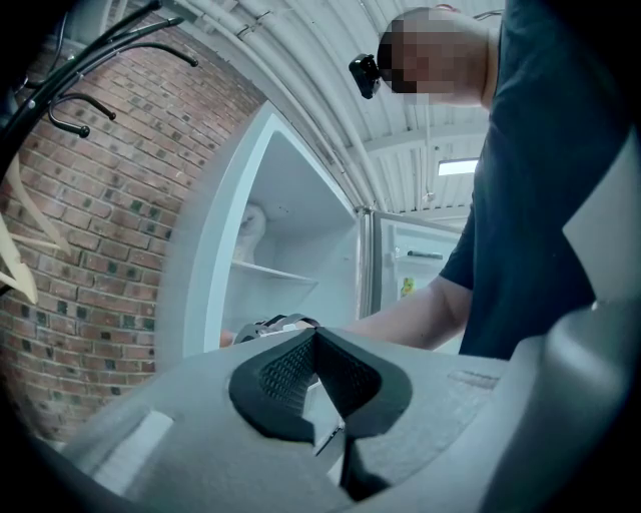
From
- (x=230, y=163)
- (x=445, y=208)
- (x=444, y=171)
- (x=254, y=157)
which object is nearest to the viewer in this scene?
(x=230, y=163)

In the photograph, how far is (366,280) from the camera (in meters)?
0.49

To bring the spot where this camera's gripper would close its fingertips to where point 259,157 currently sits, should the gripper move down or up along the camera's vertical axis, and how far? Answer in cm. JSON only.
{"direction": "up", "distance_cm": 19.5}

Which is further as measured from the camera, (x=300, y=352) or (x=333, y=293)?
(x=333, y=293)

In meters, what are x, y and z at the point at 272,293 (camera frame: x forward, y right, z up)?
(0.675, -0.220, -0.176)

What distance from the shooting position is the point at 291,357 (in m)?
0.08

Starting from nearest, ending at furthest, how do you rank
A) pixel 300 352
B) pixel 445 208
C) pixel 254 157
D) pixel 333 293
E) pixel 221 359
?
1. pixel 221 359
2. pixel 300 352
3. pixel 254 157
4. pixel 333 293
5. pixel 445 208

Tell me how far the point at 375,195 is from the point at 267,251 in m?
2.00

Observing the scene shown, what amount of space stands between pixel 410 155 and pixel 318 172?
2125 mm

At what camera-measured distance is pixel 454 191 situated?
80.70 inches

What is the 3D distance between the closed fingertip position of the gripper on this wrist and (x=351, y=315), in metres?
0.42

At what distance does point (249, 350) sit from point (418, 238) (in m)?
0.59

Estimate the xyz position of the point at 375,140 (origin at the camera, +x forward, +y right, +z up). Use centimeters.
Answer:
(151.1, 66.1, 138.4)

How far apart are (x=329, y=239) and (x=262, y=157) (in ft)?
1.27

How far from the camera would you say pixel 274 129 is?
8.38 inches

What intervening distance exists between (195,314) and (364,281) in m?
0.46

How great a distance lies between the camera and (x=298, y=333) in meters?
0.10

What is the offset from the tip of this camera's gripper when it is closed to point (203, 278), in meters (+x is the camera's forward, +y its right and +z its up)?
(0.017, -0.123, 0.031)

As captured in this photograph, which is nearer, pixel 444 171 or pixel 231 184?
pixel 231 184

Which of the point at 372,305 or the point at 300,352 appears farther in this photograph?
the point at 372,305

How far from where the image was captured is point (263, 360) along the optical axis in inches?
2.53

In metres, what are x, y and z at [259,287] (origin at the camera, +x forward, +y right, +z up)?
(0.661, -0.278, -0.147)

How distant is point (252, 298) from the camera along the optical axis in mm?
624

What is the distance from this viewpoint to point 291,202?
0.44 meters

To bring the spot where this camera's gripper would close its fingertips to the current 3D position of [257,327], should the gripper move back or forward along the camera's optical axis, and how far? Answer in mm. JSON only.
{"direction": "forward", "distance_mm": 143}

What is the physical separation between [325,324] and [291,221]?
1.321 feet

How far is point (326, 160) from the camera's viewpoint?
159.6 centimetres
